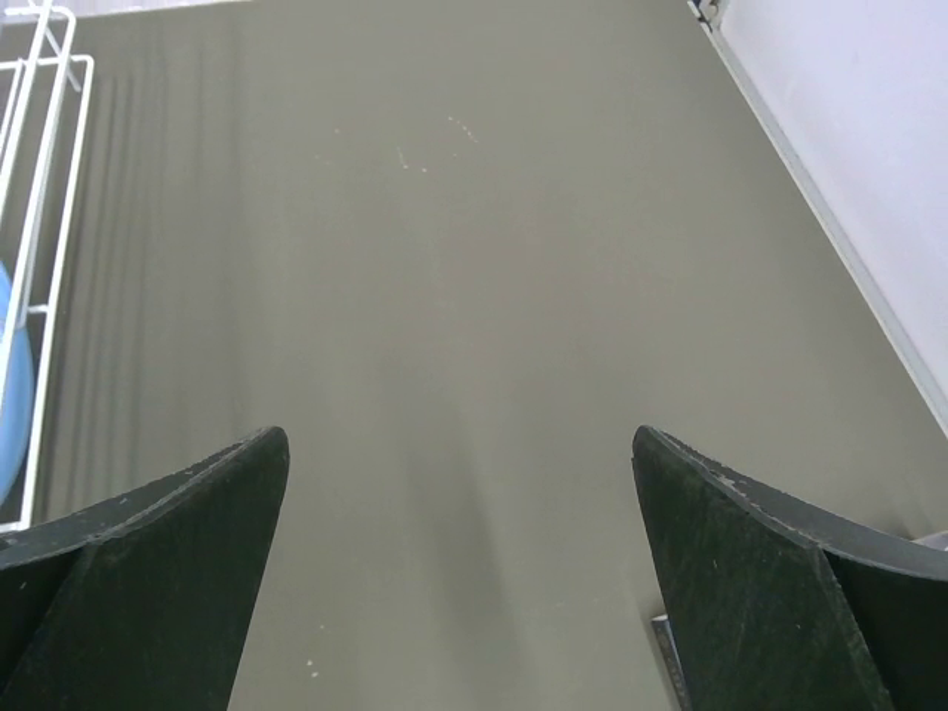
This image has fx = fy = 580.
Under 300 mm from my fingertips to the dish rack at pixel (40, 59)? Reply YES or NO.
NO
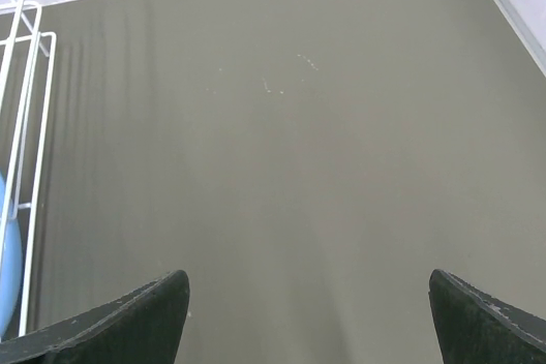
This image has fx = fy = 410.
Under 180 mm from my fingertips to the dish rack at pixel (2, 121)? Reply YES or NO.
NO
